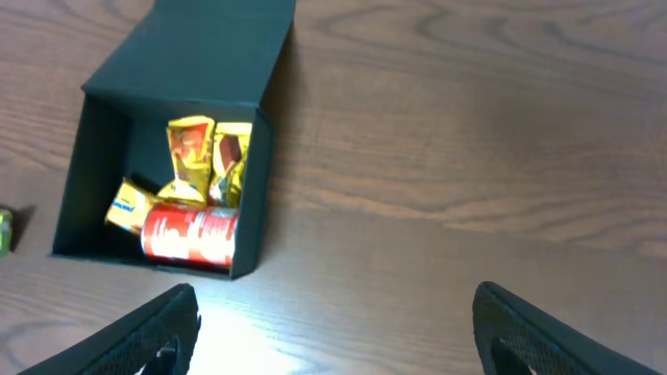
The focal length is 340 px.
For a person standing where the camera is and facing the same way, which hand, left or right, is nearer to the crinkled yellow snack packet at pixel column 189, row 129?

left

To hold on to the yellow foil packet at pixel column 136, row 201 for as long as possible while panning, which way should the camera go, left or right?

left

